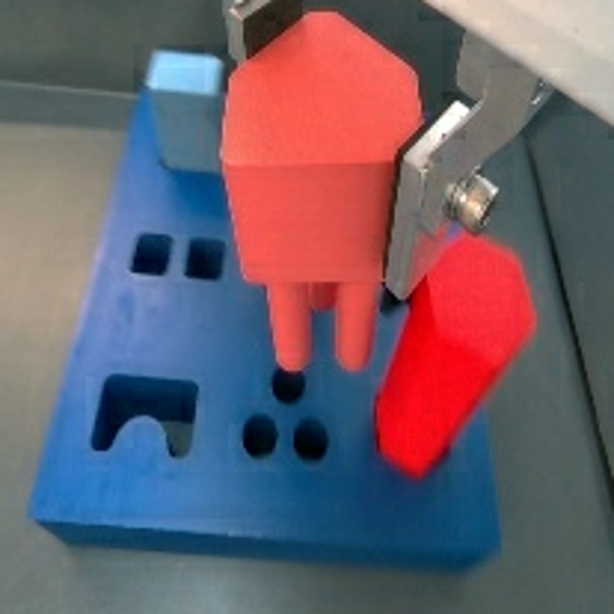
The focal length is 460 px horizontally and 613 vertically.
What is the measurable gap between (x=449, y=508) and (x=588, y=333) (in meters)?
0.17

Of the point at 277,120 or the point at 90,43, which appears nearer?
the point at 277,120

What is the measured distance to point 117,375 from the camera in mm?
252

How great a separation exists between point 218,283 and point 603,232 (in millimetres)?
281

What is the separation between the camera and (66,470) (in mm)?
231

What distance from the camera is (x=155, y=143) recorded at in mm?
319

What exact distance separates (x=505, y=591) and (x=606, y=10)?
0.27 m

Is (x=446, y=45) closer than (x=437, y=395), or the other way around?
(x=437, y=395)

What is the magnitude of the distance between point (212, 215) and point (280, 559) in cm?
16.0

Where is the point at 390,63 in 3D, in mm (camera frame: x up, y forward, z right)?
(52, 128, 24)

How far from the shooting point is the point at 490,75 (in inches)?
3.65

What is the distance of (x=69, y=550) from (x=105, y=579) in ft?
0.08

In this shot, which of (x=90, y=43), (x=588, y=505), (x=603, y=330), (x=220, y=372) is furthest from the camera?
(x=90, y=43)

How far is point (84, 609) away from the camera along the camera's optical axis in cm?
25.3

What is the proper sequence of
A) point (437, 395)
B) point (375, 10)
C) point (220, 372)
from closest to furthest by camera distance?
point (437, 395), point (220, 372), point (375, 10)

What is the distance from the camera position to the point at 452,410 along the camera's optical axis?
18.3cm

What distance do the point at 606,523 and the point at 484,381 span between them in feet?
0.63

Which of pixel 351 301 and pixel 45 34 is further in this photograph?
pixel 45 34

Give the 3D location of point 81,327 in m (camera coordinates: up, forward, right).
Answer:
(-0.009, 0.261, -0.126)

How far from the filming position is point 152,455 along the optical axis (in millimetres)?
236

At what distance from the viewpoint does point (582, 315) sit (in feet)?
1.09

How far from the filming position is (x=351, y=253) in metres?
0.13

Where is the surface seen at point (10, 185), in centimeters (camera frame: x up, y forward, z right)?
(7.2, 36.0, -23.2)
